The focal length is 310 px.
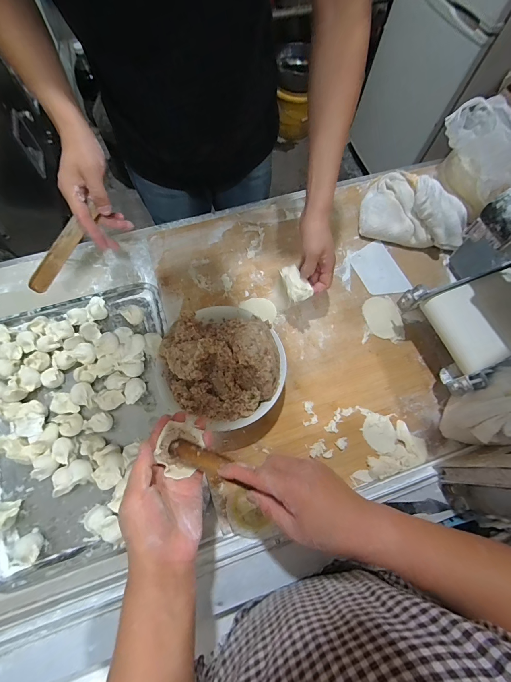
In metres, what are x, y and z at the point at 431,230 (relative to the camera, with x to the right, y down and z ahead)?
(0.342, -0.215, 0.606)

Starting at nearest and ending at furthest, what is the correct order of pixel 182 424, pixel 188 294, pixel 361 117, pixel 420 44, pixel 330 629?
pixel 330 629 → pixel 182 424 → pixel 188 294 → pixel 420 44 → pixel 361 117

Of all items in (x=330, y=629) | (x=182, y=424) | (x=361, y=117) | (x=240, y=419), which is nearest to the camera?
(x=330, y=629)

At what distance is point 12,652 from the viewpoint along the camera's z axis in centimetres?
38.4

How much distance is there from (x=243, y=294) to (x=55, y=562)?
0.507m

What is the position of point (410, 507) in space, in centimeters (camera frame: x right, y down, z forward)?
(22.4, 24.1, 45.2)

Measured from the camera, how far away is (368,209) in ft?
2.081

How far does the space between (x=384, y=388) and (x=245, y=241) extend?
391 mm

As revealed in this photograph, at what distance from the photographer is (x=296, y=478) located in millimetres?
303

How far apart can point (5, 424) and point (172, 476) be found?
376 millimetres

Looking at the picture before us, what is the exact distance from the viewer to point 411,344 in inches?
22.41

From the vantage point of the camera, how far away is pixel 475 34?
100.2 cm

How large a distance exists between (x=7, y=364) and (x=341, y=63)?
0.686 meters

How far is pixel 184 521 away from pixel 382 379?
39.6cm

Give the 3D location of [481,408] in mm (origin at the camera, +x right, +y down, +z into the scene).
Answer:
(314, 94, 433)

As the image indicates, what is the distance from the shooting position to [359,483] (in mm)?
478

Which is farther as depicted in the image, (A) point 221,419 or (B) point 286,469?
(A) point 221,419

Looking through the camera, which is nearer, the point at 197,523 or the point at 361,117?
the point at 197,523

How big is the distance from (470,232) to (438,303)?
0.173m

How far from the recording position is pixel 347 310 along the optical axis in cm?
59.4

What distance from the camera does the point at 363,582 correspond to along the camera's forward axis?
1.093ft

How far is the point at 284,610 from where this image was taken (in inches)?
12.98

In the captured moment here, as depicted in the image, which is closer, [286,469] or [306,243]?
[286,469]
